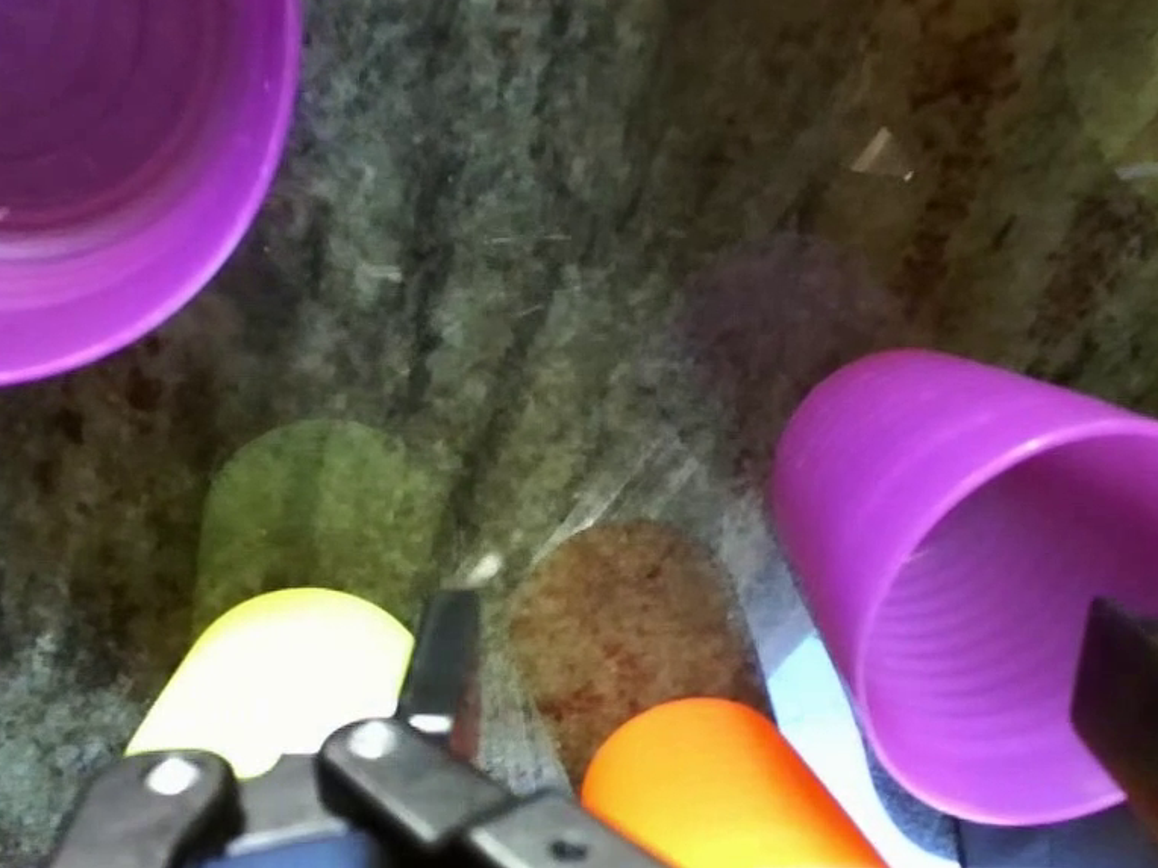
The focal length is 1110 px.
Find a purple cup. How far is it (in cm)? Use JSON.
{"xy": [905, 514], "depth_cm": 18.1}
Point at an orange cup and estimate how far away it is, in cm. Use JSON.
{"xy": [704, 786], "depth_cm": 23.6}
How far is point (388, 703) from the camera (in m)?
0.209
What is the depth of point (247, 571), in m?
0.252
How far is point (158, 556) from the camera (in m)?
0.247
